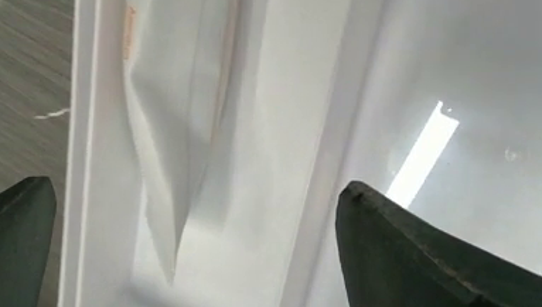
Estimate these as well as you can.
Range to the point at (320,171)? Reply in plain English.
The depth of the point at (320,171) is 8.6 in.

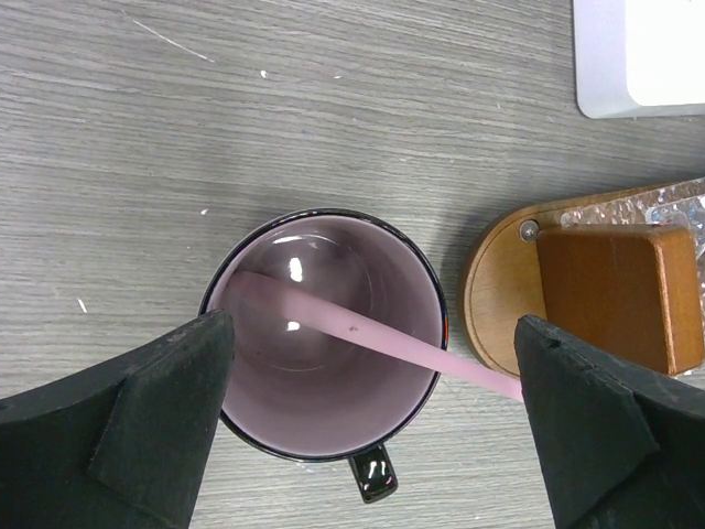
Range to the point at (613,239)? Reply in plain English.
The depth of the point at (613,239) is 7.6 in.

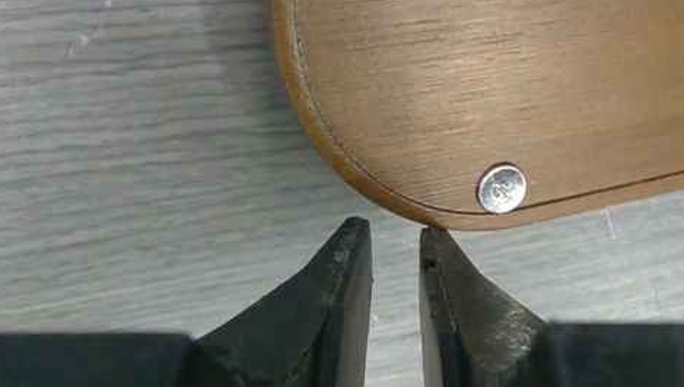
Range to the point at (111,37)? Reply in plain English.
The depth of the point at (111,37) is 5.3 in.

